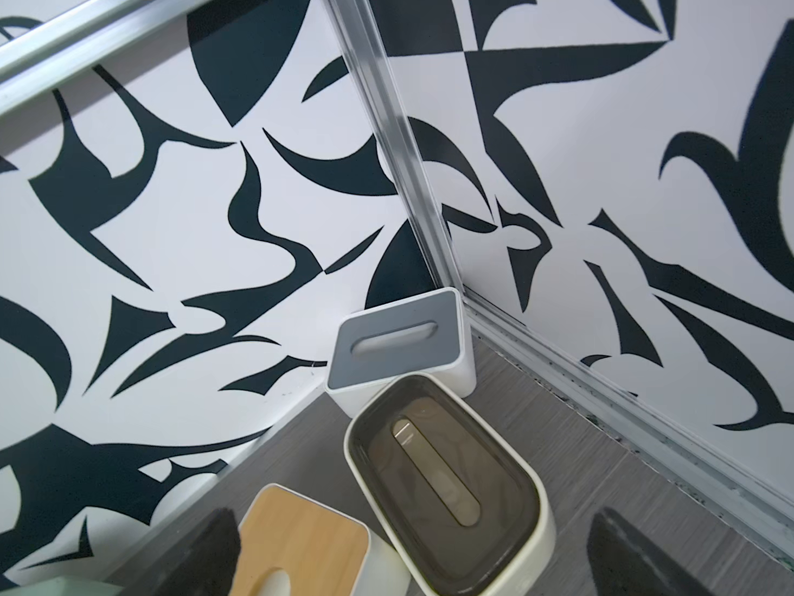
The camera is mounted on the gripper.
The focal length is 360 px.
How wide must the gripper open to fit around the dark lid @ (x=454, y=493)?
About 10.6 cm.
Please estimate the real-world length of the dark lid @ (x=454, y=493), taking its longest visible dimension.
Estimated 18.6 cm.
